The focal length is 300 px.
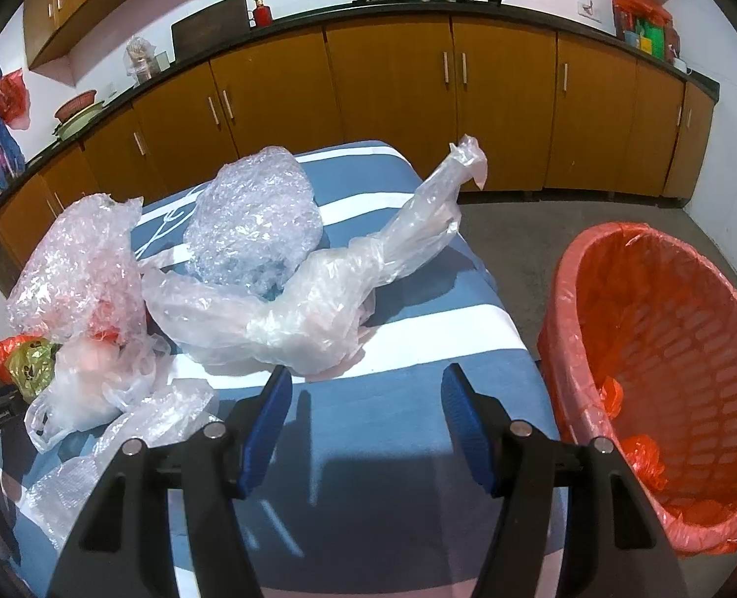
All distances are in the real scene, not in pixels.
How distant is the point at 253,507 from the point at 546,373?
0.540 ft

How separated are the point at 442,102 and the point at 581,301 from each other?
85.2 centimetres

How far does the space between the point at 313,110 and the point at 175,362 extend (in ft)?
3.016

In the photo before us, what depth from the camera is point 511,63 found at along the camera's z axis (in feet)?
2.166

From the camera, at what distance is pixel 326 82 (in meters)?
0.750

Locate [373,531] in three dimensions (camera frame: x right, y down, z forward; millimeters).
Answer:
(2, 92, 93)

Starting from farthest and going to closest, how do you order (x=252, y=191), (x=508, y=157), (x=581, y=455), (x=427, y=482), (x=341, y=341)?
(x=508, y=157)
(x=252, y=191)
(x=341, y=341)
(x=427, y=482)
(x=581, y=455)

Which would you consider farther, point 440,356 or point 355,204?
point 355,204

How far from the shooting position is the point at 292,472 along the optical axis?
114 mm

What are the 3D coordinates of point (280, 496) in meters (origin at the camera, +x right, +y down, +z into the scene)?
(-0.038, 0.085, 0.106)

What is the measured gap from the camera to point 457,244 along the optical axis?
0.663 feet

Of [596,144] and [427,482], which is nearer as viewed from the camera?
[427,482]

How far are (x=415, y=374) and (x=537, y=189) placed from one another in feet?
3.898

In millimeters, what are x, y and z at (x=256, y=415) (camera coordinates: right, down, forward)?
(-33, 34, 80)

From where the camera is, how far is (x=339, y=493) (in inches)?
4.17

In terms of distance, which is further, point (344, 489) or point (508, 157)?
point (508, 157)

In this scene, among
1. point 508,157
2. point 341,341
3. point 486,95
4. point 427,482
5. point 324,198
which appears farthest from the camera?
point 508,157

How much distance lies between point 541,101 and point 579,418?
1.084m

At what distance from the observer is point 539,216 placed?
1.010 m

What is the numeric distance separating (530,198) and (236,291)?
4.184 ft

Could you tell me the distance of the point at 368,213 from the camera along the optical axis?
22.8 centimetres

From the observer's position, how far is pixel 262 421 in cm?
7.9

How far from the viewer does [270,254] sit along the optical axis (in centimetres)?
18.0
